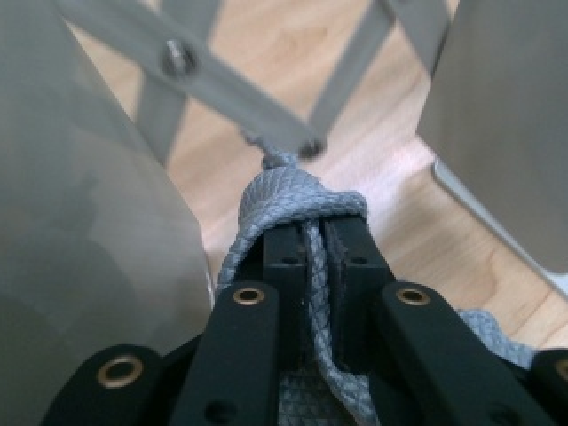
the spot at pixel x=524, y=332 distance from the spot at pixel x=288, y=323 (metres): 0.172
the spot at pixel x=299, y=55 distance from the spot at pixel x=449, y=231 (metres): 0.208
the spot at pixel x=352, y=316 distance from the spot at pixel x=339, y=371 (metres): 0.012
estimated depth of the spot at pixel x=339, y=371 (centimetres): 7.8
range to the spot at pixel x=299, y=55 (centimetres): 34.6
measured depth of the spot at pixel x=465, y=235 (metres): 0.234
